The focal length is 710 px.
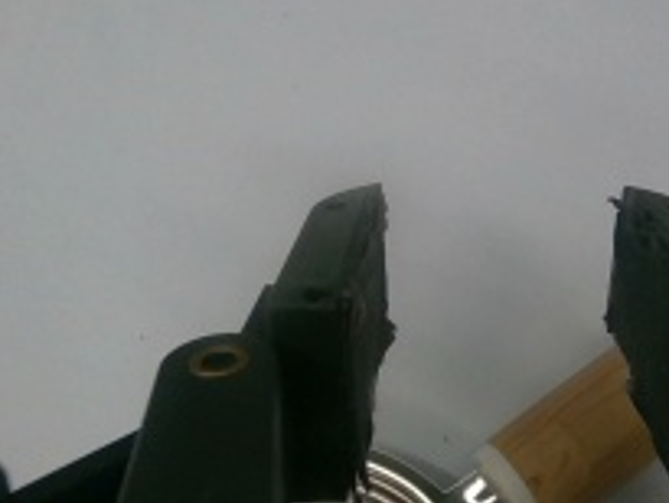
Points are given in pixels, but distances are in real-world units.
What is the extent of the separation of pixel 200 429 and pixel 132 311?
0.434ft

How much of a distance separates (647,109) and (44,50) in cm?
19.4

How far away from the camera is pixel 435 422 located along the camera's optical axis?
16.3 centimetres

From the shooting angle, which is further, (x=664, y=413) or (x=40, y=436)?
(x=40, y=436)

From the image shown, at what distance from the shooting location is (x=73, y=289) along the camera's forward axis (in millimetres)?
198

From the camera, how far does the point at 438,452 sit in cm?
16.0

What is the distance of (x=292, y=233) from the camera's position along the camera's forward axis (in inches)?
7.62

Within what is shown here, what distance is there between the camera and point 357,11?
0.754ft

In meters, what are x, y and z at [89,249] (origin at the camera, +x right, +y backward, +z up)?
(-0.065, -0.203, 0.001)

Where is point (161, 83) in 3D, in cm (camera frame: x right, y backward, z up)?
(-5.3, -22.9, 5.3)

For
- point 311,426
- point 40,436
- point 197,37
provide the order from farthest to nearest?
1. point 197,37
2. point 40,436
3. point 311,426

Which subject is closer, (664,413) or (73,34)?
(664,413)

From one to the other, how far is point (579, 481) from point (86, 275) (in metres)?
0.14

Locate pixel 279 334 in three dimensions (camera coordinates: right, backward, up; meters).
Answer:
(-0.006, -0.077, -0.009)

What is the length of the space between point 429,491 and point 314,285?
8.1 centimetres

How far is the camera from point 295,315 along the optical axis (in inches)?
3.01

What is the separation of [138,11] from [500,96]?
0.13m

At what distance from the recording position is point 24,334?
0.19 meters

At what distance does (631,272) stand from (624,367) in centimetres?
5.7

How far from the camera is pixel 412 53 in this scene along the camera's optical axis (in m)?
0.22

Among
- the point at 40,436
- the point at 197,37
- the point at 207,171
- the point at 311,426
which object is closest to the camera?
the point at 311,426

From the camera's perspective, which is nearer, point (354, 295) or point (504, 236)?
point (354, 295)

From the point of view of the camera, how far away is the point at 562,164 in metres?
0.19
